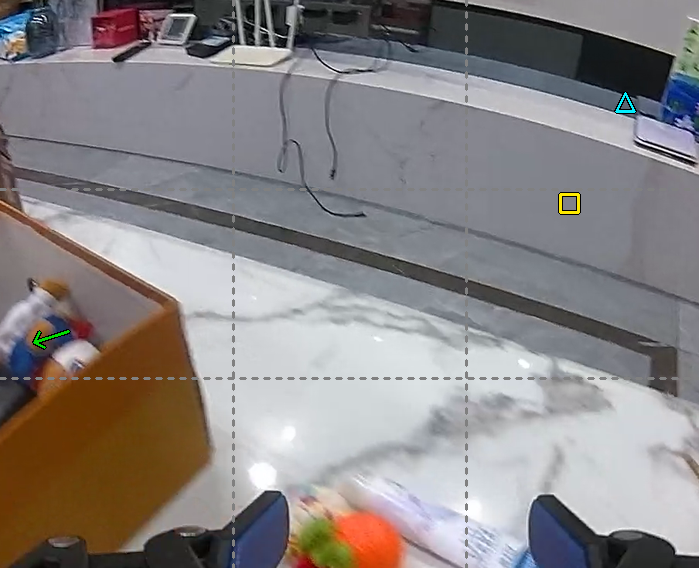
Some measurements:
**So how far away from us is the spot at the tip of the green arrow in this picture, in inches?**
11.2

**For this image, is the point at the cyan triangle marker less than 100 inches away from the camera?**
yes

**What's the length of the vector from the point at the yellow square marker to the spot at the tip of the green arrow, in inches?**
44.6

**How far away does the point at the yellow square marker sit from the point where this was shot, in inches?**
46.9

